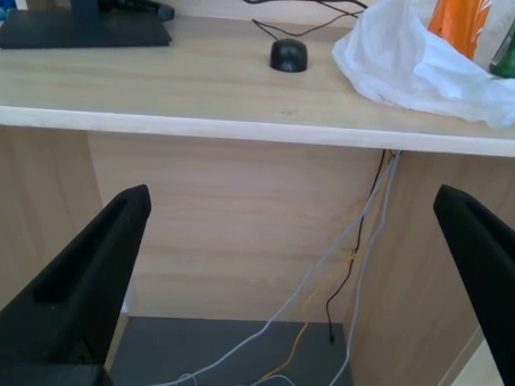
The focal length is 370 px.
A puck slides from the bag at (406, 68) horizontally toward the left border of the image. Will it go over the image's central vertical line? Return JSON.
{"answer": "yes"}
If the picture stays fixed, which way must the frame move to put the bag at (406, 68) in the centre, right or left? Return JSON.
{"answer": "right"}
